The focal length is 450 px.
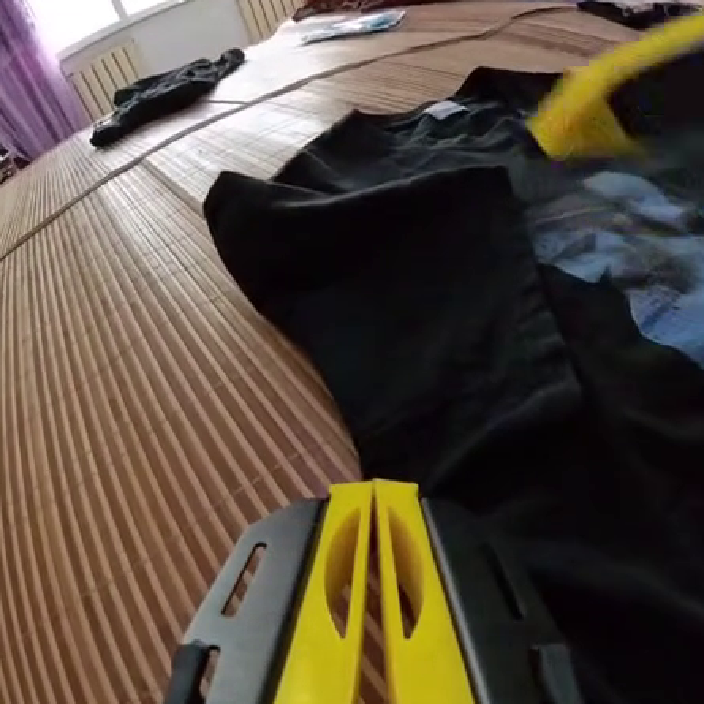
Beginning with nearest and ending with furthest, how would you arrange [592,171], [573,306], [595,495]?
[595,495], [573,306], [592,171]

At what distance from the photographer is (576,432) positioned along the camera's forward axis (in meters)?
0.48

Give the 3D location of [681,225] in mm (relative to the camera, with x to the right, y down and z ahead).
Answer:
(592, -277, 699)

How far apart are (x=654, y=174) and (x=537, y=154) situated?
260 millimetres

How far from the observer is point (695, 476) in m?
0.41

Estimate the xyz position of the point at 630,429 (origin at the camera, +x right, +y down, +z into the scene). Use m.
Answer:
(0.334, 0.074, 0.469)

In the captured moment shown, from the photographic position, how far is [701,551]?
0.36 m

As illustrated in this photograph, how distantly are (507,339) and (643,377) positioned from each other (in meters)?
0.19

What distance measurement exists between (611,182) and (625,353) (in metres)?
0.48

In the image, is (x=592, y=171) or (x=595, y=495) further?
(x=592, y=171)

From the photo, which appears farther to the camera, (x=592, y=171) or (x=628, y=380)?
(x=592, y=171)

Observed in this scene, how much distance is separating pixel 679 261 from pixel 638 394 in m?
0.31

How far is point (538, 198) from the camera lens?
81.1cm

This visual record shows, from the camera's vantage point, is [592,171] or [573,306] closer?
[573,306]

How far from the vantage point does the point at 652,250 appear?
2.165 feet

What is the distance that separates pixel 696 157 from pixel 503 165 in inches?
20.14

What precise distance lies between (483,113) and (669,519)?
106.7 cm

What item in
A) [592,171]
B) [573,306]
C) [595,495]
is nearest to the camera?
[595,495]

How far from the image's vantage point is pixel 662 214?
2.387 ft

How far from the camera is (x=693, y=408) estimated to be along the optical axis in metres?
0.46

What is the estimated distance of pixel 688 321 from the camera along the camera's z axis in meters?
0.54

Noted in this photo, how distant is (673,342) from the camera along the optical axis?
52.9 cm

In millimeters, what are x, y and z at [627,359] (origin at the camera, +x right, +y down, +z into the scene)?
(363, -9, 534)
